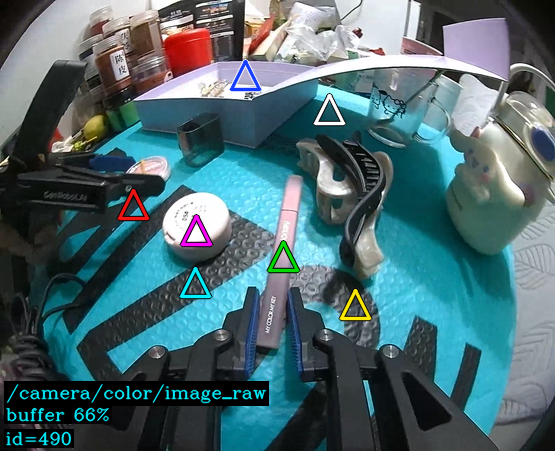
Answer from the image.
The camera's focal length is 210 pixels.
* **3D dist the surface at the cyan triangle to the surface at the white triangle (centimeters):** 31.4
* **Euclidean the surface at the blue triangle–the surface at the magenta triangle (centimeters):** 38.7
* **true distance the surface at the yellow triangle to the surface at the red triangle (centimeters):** 21.1
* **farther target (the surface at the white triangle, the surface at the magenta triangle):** surface at the white triangle
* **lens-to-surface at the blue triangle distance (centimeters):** 34.2
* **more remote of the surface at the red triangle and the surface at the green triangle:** surface at the red triangle
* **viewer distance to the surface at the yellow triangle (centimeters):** 12.6
